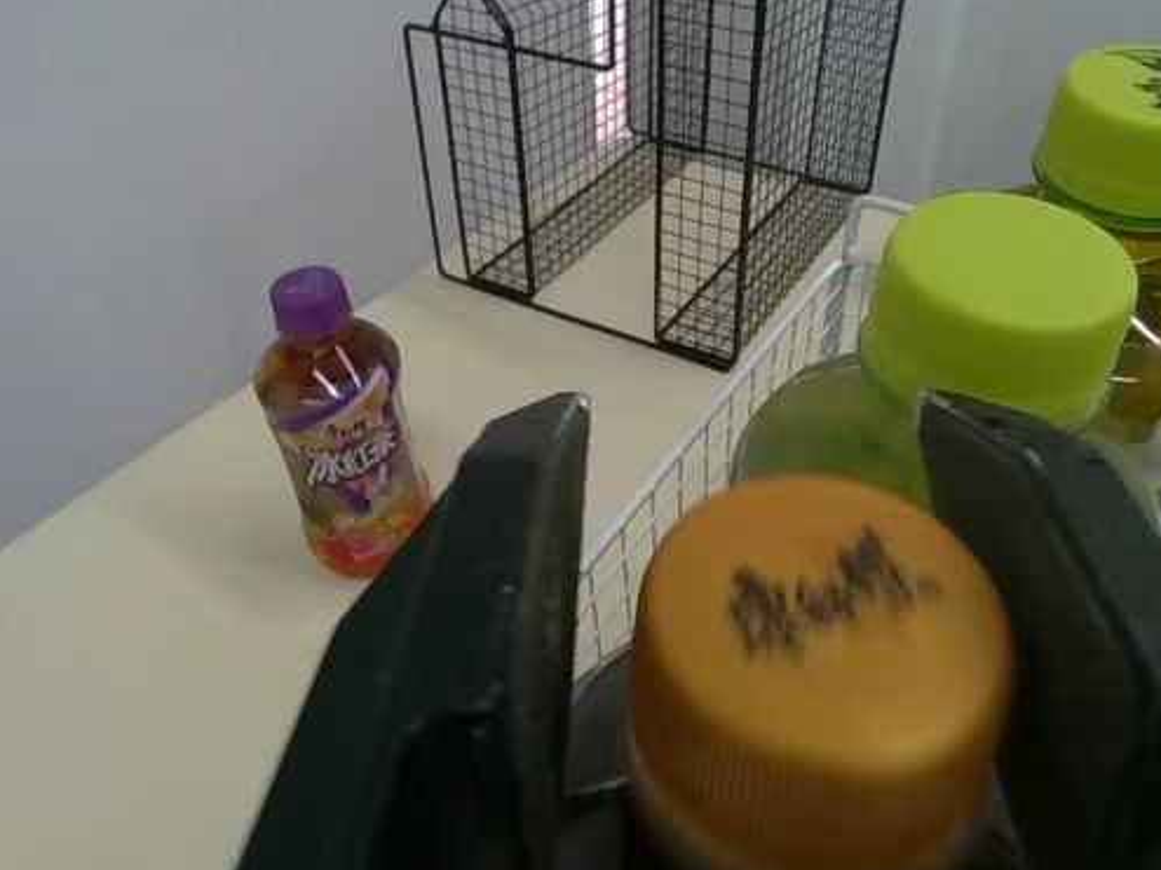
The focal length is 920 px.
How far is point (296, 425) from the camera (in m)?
0.382
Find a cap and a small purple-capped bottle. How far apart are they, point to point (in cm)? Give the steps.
Cap: at (819, 669), depth ≈ 6.3 cm
Small purple-capped bottle: at (341, 449), depth ≈ 39.0 cm
Difference across the image ≈ 15.5 cm
Depth difference = 39.0 - 6.3 = 32.7 cm
Straight-line distance = √(difference across the image² + depth difference²) = √(15.5² + 32.7²) = 36.2 cm
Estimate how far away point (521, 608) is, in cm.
6.1
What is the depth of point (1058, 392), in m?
0.103
